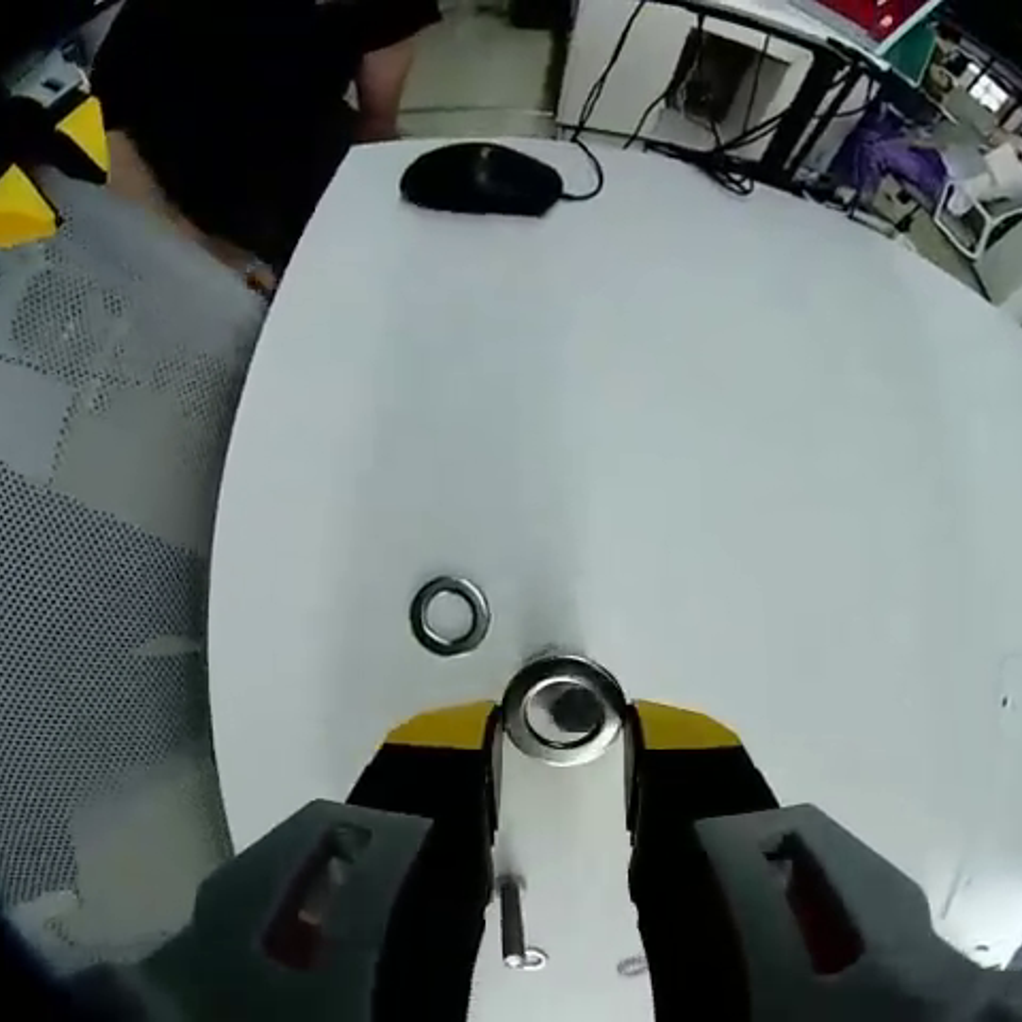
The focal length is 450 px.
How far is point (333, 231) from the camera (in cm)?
24.6
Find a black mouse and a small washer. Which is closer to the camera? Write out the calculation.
Black mouse: at (469, 175), depth ≈ 23.7 cm
Small washer: at (446, 648), depth ≈ 19.4 cm
Compare the depths: 19.4 < 23.7
Closer: small washer
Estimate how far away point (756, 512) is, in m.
0.227
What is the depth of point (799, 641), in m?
0.213
